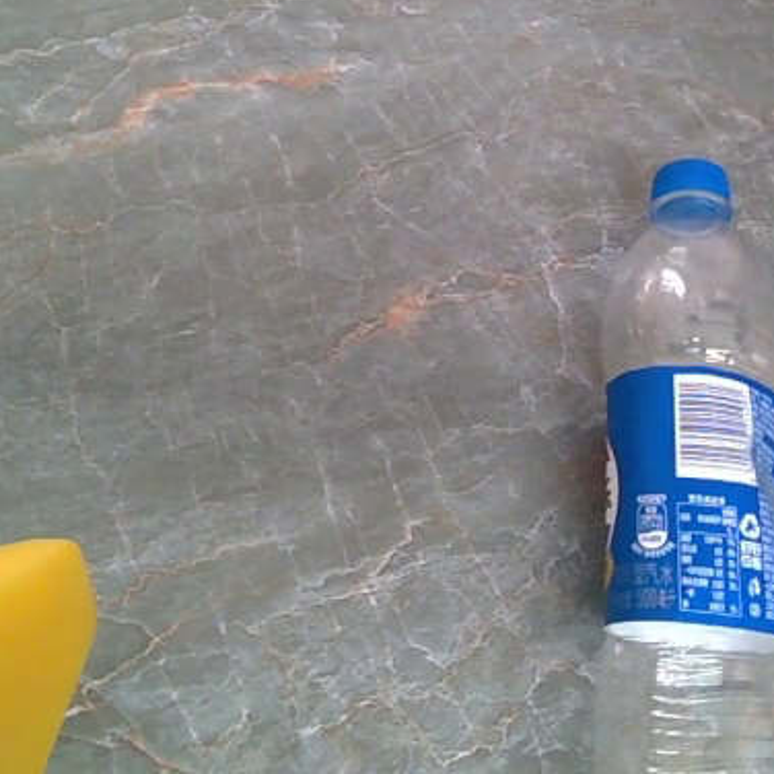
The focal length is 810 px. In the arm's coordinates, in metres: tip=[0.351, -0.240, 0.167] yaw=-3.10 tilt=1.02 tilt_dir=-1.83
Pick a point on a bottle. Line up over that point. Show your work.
Bottle: at (696, 507)
Going straight down, the gripper lands at: (254, 664)
Error right in the picture ≈ 0.108 m
Error up in the picture ≈ 0.040 m
Picture right, in the arm's axes = (cos(yaw), sin(yaw)) = (cos(-3.10), sin(-3.10)) = (-0.999, -0.042)
Picture up, in the arm's axes = (-sin(yaw), cos(yaw)) = (0.042, -0.999)
Move = error right * picture right + error up * picture up = 0.108 * (-0.999, -0.042) + 0.040 * (0.042, -0.999) = (-0.106, -0.044) m
Goal = tip + move = (0.351, -0.240) + (-0.106, -0.044) = (0.245, -0.284) m
Length of the move = sqrt((-0.106)^2 + (-0.044)^2) = 0.115 m
Lined up already (within 0.02 m)? 0.115 >= 0.02, so no
